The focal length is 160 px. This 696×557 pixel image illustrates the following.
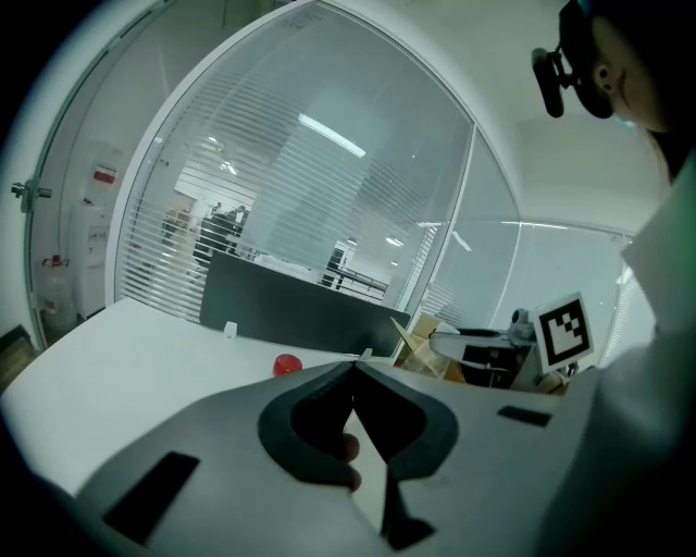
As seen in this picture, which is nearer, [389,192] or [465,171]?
[389,192]

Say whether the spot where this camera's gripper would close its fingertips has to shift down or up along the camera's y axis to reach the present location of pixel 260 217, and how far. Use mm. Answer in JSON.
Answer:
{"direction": "up", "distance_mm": 252}

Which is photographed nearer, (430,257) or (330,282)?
(330,282)

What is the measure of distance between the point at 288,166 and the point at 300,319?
0.511 m

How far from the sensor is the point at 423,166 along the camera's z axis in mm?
648

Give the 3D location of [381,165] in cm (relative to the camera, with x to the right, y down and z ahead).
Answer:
(12.3, -45.3, 57.8)

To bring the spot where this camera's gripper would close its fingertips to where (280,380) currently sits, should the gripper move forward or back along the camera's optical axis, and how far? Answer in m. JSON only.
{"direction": "back", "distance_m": 0.036}

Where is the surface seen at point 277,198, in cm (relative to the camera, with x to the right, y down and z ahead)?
(-23.8, -26.2, 48.2)

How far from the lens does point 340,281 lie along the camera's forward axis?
64.6 cm

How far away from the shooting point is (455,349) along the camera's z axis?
16.3cm

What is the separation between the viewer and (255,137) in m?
0.383

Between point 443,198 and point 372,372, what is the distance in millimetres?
928

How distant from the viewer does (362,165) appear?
55.3 centimetres

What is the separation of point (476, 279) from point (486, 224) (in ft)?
1.343

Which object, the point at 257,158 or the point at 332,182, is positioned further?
the point at 332,182

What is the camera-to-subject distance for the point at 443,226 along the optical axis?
76.8cm

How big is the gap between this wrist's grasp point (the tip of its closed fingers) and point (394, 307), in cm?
71.7

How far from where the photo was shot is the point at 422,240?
752 millimetres

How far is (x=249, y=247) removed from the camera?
1.582 feet

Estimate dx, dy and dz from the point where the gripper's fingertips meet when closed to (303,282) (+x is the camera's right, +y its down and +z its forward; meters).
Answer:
(-0.153, -0.040, 0.391)

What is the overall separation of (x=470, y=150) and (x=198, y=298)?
1512 millimetres

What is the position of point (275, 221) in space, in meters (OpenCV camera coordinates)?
(-0.247, -0.188, 0.499)

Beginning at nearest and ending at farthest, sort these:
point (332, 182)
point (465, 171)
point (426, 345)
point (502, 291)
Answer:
point (426, 345) < point (332, 182) < point (465, 171) < point (502, 291)

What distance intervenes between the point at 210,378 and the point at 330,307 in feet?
1.310

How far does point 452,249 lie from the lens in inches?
33.28

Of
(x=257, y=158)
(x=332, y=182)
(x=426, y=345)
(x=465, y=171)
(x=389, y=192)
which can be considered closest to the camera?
(x=426, y=345)

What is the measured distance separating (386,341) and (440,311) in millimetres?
458
